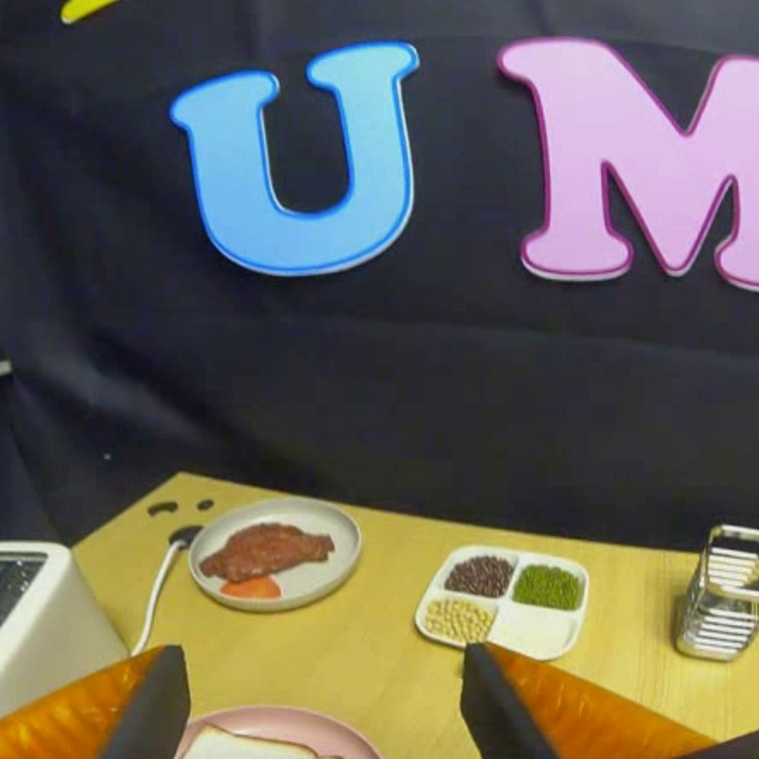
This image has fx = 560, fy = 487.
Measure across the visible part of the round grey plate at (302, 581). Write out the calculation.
Physical size: about 21.1 cm
Opposite edges: (190, 576), (361, 534)
Size in pixels = sqrt((361 - 190)^2 + (576 - 534)^2) = 176 px
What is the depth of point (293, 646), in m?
0.51
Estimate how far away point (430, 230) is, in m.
0.55
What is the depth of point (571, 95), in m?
0.40
